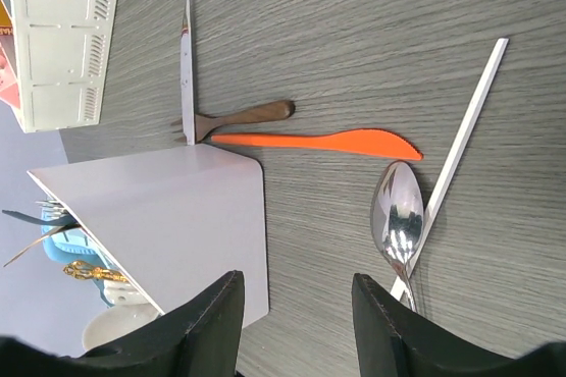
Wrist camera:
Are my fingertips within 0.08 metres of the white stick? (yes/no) no
